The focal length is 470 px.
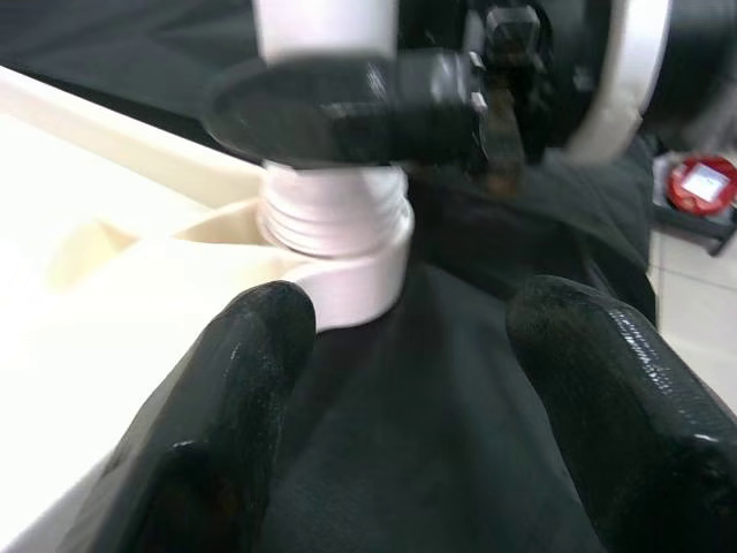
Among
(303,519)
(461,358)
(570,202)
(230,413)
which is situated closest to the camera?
(230,413)

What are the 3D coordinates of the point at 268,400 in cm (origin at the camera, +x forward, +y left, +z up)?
(7.1, 1.5, -1.9)

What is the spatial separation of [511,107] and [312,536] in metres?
0.11

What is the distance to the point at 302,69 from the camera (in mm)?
91

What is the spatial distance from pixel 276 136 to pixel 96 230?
0.321ft

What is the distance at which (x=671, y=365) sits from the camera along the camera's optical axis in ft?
0.20

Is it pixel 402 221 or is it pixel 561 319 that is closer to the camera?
pixel 561 319

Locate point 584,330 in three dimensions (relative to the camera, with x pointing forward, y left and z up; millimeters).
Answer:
(74, -34, -9)

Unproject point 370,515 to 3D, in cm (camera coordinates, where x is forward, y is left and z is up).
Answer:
(12.2, 0.0, -6.3)

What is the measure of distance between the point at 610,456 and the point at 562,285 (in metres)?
0.03

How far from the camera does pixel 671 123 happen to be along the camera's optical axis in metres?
0.10

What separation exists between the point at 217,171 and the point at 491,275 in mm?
111

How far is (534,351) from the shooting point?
0.09 metres

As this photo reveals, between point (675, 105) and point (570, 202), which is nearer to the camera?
point (675, 105)

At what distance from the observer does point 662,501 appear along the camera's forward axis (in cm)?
5.7

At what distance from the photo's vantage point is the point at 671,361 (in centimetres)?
6.3

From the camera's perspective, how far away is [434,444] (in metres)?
0.14

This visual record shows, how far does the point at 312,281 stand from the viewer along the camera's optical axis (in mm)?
142

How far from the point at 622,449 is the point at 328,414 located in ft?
0.31

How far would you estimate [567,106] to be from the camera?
102 millimetres

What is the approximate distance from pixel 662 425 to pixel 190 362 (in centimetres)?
6.2

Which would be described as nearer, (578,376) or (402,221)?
(578,376)

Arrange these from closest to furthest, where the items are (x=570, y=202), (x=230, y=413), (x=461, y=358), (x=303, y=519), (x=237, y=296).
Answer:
(x=230, y=413), (x=237, y=296), (x=303, y=519), (x=461, y=358), (x=570, y=202)
